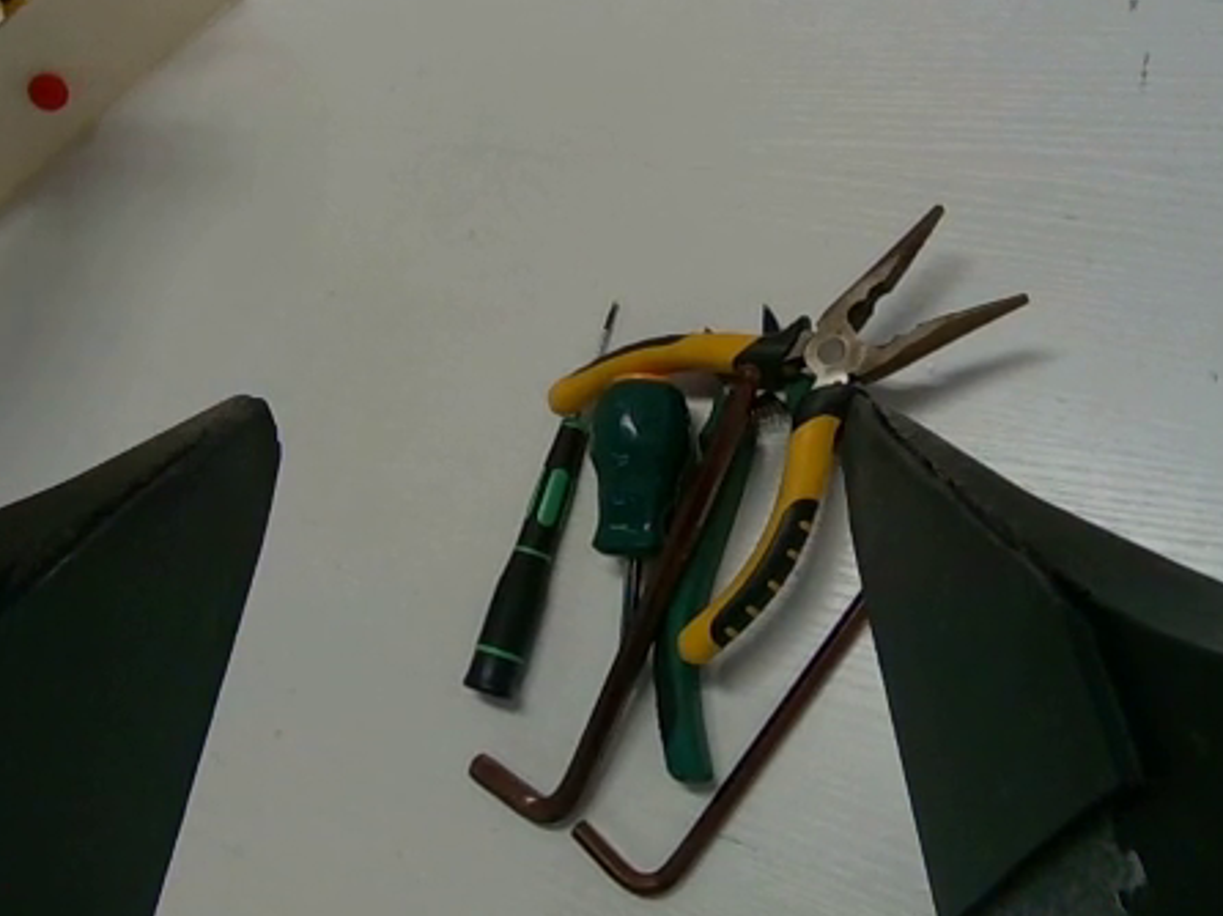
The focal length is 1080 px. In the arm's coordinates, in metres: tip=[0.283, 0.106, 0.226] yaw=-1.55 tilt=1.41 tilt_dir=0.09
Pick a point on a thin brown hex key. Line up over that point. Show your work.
Thin brown hex key: pixel (643, 881)
Going straight down, the gripper lands at: (857, 685)
Gap right in the picture ≈ -0.068 m
Gap up in the picture ≈ -0.052 m
Picture right, in the arm's axes = (cos(yaw), sin(yaw)) = (cos(-1.55), sin(-1.55)) = (0.021, -1.000)
Picture up, in the arm's axes = (-sin(yaw), cos(yaw)) = (1.000, 0.021)
Move = gap right × picture right + gap up × picture up = -0.068 × (0.021, -1.000) + (-0.052) × (1.000, 0.021) = (-0.053, 0.067) m
New position = tip + move = (0.283, 0.106) + (-0.053, 0.067) = (0.230, 0.173) m
Distance to move = √((-0.053)² + 0.067²) = 0.085 m
Already lined up (within 0.02 m)? 0.085 ≥ 0.02, so no
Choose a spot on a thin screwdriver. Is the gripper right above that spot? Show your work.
Thin screwdriver: pixel (522, 593)
Going straight down, the gripper lands at: (857, 685)
Gap right in the picture ≈ -0.106 m
Gap up in the picture ≈ 0.034 m
Picture right, in the arm's axes = (cos(yaw), sin(yaw)) = (cos(-1.55), sin(-1.55)) = (0.021, -1.000)
Picture up, in the arm's axes = (-sin(yaw), cos(yaw)) = (1.000, 0.021)
Move = gap right × picture right + gap up × picture up = -0.106 × (0.021, -1.000) + 0.034 × (1.000, 0.021) = (0.032, 0.107) m
New position = tip + move = (0.283, 0.106) + (0.032, 0.107) = (0.315, 0.213) m
Distance to move = √(0.032² + 0.107²) = 0.112 m
Lined up (within 0.02 m)? 0.112 ≥ 0.02, so no
